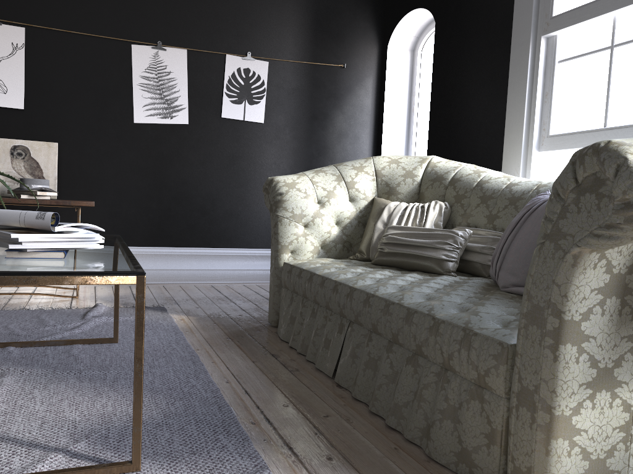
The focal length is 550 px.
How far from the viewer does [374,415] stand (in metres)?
2.04

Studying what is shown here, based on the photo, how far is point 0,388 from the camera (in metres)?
2.08

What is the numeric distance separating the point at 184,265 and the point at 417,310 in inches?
136

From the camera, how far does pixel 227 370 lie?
8.15ft

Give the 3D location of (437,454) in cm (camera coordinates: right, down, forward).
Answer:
(37, 63, 167)

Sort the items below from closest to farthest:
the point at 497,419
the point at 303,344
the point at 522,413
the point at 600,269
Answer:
the point at 600,269, the point at 522,413, the point at 497,419, the point at 303,344

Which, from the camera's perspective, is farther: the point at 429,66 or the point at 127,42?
the point at 429,66

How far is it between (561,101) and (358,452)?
267cm

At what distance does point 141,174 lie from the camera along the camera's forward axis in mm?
4798

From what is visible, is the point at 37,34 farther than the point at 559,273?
Yes

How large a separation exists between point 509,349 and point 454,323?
0.25 m

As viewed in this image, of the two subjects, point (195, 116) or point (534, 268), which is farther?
point (195, 116)

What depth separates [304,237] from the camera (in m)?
3.39

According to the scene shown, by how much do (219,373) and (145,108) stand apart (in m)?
3.10

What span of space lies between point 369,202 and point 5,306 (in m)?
2.50

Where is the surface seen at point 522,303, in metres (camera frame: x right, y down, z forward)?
(0.54, 0.14, 1.42)

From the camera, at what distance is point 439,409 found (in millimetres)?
1709

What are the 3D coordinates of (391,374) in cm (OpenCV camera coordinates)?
(28, 47, 202)

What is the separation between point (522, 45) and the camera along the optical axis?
11.7 feet

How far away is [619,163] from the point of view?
1136 mm

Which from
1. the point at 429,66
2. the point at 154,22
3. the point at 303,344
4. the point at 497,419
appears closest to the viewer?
the point at 497,419

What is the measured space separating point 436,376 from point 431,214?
1540 millimetres

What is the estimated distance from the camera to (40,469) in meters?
1.49
